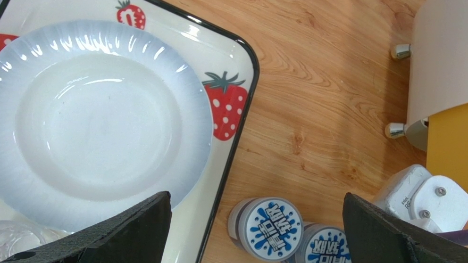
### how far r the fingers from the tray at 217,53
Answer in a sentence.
From the end effector fingertips to the tray it is 27.7 cm.

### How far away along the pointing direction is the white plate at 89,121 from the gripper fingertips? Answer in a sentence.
The fingertips would draw level with the white plate after a forward move of 14.9 cm.

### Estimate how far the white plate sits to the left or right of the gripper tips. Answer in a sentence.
To line the gripper up with the white plate, it needs to move 17.4 cm to the left.

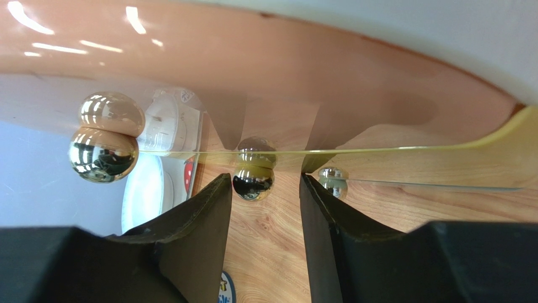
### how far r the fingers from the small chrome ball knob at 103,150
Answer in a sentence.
From the end effector fingertips to the small chrome ball knob at 103,150 it is 8.0 cm.

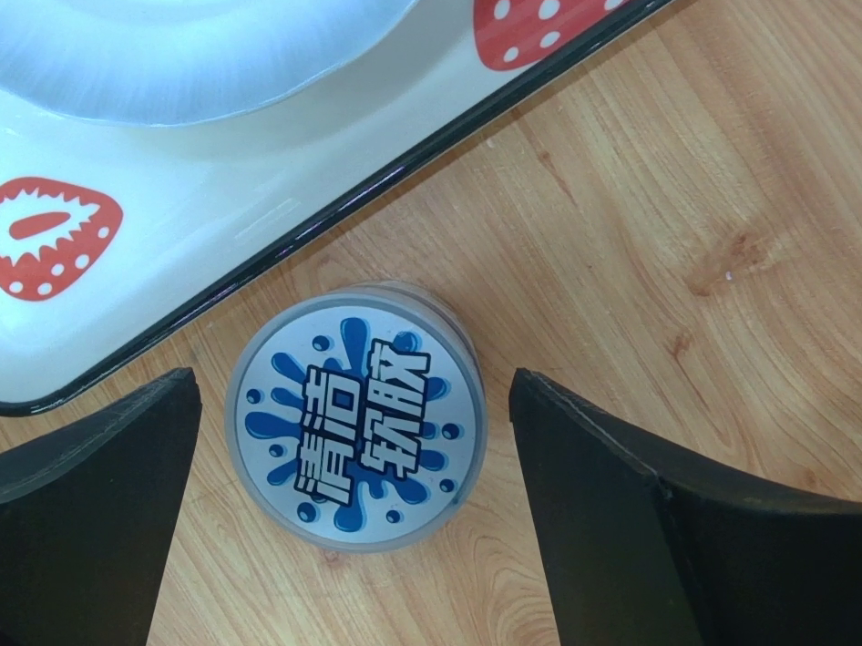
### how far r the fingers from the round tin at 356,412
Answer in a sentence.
From the end effector fingertips to the round tin it is 1.1 cm.

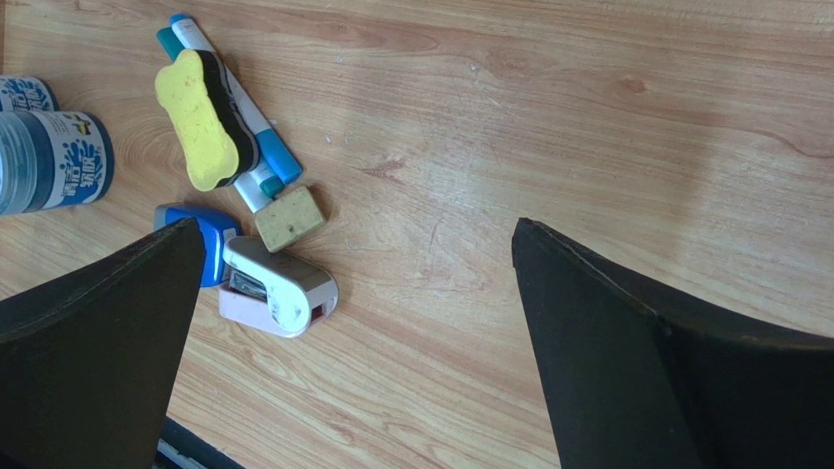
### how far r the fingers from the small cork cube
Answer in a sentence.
From the end effector fingertips to the small cork cube it is 12.3 cm.

